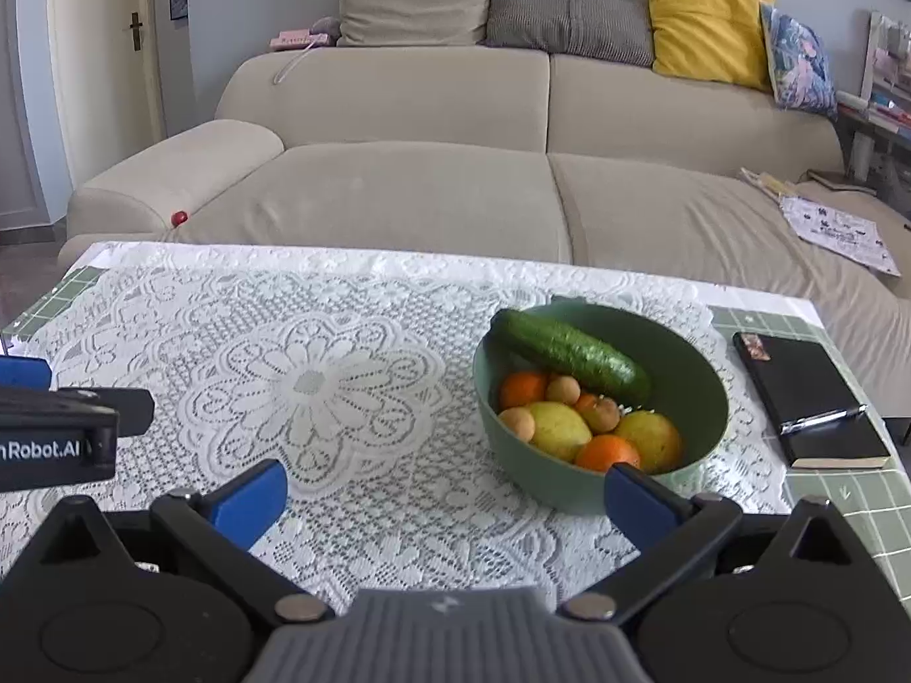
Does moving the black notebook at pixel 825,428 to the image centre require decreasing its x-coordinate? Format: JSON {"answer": "yes"}
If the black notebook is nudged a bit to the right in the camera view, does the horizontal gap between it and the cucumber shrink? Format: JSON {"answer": "no"}
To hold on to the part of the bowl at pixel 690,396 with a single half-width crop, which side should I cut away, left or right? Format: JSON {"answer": "left"}
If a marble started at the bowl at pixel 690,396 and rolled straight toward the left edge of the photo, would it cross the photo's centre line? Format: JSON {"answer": "yes"}
